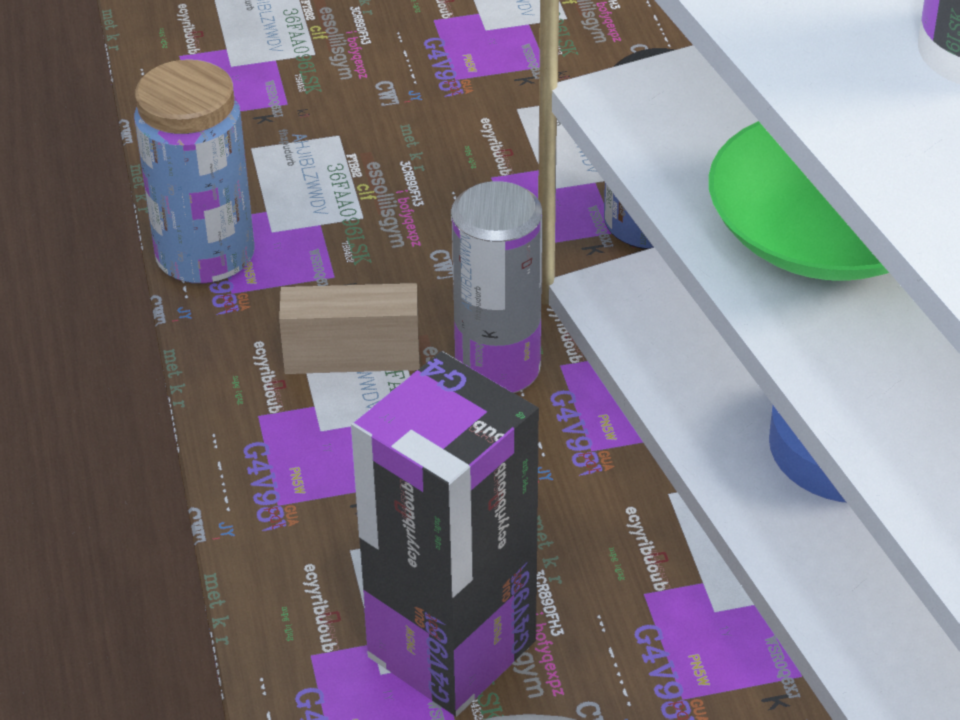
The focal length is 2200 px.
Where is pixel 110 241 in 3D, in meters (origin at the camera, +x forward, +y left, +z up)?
(2.607, 0.437, 0.140)

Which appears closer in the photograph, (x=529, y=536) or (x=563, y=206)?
(x=529, y=536)

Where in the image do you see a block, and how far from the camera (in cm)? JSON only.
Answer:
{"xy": [349, 328], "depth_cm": 135.4}

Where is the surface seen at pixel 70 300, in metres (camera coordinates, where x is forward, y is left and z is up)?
(2.533, 0.471, 0.068)

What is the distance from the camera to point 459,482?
1.066 m

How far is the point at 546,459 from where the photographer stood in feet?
4.345

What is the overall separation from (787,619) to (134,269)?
1.494 metres

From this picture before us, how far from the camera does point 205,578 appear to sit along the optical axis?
1260mm

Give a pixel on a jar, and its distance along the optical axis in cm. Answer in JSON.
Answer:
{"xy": [194, 171], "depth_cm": 136.9}

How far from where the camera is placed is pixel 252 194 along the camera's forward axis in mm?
1507

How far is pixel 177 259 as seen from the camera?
56.03 inches

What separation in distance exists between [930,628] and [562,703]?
0.206 metres

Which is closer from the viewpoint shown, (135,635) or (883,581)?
(883,581)

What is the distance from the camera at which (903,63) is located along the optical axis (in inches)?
41.75

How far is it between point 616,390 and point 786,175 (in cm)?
19.2

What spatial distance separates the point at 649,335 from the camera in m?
1.378

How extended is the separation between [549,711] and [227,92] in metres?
0.438

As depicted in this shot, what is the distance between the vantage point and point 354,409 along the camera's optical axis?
4.450 feet

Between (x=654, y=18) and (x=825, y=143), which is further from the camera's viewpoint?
(x=654, y=18)
